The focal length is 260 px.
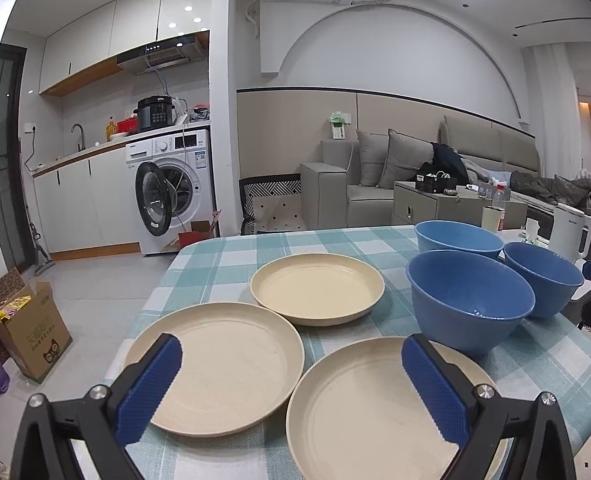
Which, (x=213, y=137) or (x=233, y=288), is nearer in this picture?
(x=233, y=288)

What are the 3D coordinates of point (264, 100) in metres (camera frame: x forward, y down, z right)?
(1.994, -1.184, -0.259)

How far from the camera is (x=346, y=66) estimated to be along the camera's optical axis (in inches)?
77.42

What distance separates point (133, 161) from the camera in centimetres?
148.8

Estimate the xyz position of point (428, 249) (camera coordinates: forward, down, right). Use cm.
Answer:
(37.5, 1.2, 20.9)

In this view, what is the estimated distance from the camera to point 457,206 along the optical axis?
98.4 centimetres

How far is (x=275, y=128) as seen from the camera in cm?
208.8

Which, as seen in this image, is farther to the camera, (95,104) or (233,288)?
(95,104)

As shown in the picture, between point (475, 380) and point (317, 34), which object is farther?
point (317, 34)

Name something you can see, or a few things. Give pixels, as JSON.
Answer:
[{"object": "white kettle", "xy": [571, 235]}, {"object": "cardboard box", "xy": [34, 334]}]

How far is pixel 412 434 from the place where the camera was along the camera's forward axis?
15.9 centimetres

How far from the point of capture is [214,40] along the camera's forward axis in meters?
1.33

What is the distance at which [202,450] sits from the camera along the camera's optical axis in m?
0.15

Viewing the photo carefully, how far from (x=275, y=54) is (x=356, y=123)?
0.93 meters

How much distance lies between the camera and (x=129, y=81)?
1765mm

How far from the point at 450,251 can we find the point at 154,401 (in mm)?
373

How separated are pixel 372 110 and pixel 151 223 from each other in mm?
2028

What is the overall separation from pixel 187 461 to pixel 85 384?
898mm
